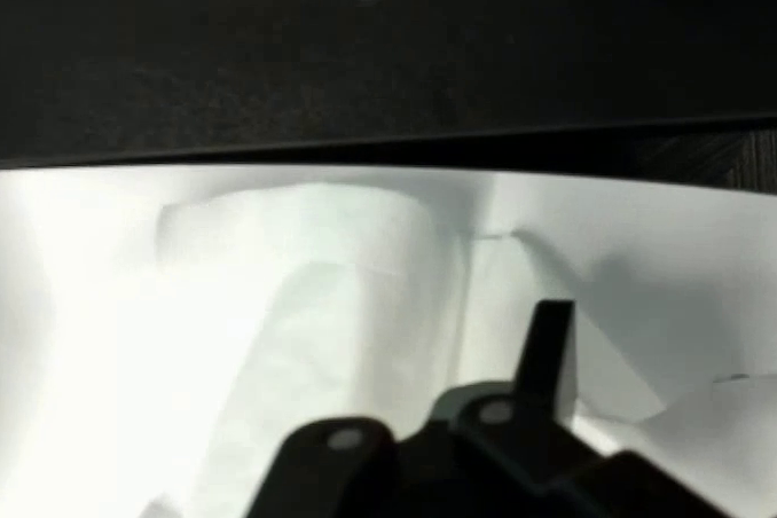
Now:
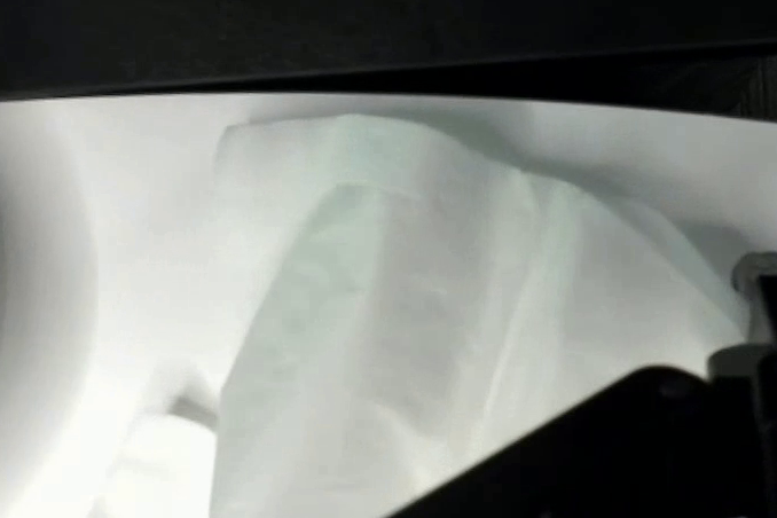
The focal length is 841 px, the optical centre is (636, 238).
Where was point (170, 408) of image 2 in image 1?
[143, 514]
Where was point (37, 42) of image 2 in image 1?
[8, 109]
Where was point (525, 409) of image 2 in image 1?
out of view
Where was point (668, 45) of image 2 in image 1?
[697, 117]
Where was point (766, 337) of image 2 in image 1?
on the gripper
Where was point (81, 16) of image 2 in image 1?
[60, 81]
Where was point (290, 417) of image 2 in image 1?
out of view
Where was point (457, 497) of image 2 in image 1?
on the gripper
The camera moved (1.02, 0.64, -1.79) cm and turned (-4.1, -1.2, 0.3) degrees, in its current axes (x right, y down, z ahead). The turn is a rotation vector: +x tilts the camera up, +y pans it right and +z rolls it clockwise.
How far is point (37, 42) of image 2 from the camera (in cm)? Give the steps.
In image 1: (8, 109)
Lens distortion: small
Without the rotation = (8, 109) rotated by (4.1, 1.2, -0.3) degrees = (26, 52)
Shift in x = 26 - 37 = -11 px
Pixels from centre = 26 - 636 = -610 px
Depth = (focal length × move right - pixels from centre × move ahead) / shift = (841 × 1.02 - (-610) × (-1.79)) / (-11) = (857.82 - 1091.9) / (-11) = -234.08 / (-11) = 21.3 cm
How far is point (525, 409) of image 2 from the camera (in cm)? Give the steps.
In image 1: out of view, so can't triangulate
Depth ≈ 20.3 cm
